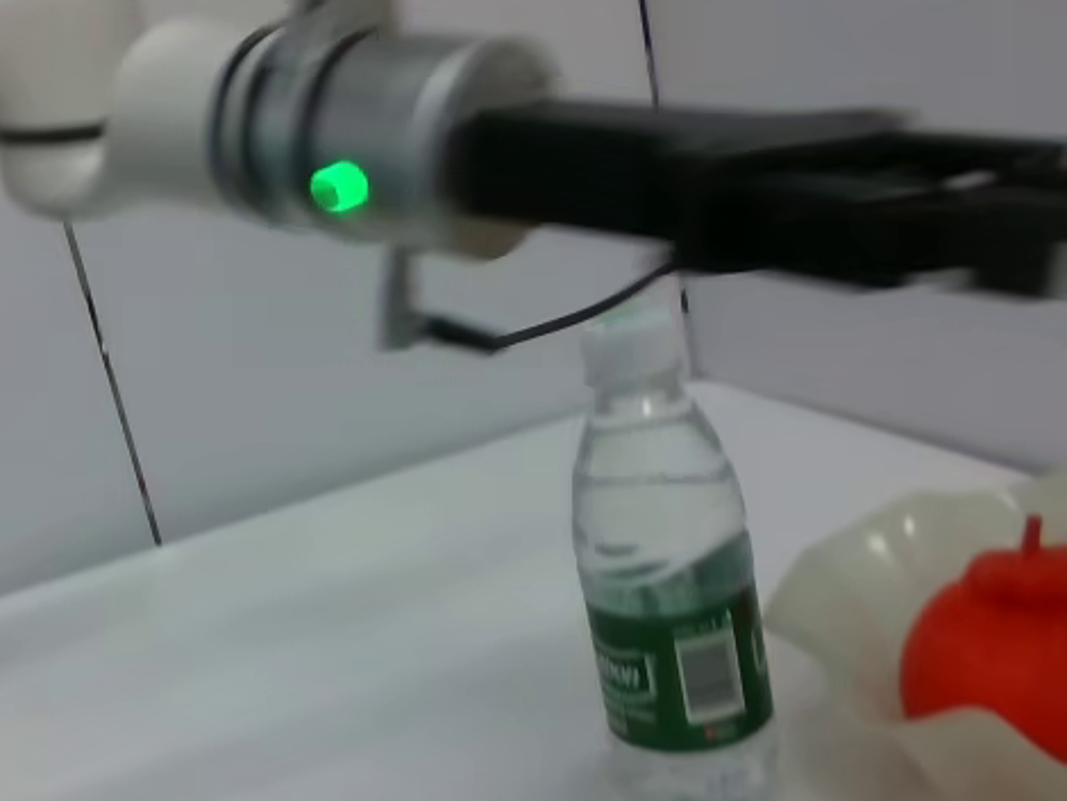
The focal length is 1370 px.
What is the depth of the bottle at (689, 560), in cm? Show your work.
Actual size ≈ 5.7 cm
Opposite edges: (582, 578), (750, 550)
Size in pixels = √((750 - 582)² + (578 - 550)²) = 170 px
Distance = focal length · actual size / size in pixels = 1370 · 5.7 / 170 = 45.9 cm
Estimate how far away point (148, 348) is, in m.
0.894
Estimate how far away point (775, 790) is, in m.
0.495
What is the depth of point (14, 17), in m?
0.458
